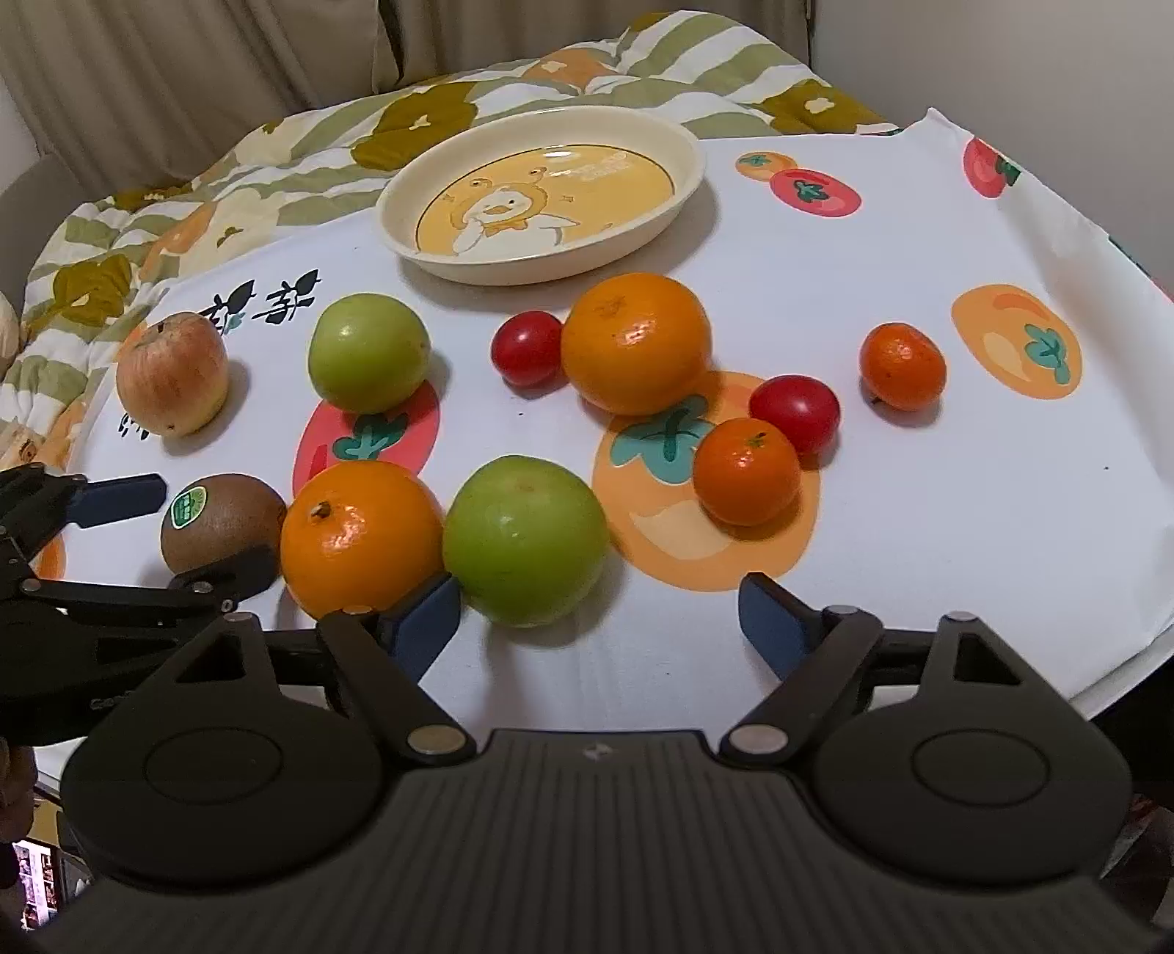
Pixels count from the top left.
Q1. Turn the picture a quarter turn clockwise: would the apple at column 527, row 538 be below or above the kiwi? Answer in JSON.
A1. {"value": "below"}

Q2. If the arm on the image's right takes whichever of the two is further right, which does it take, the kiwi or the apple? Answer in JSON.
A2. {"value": "the apple"}

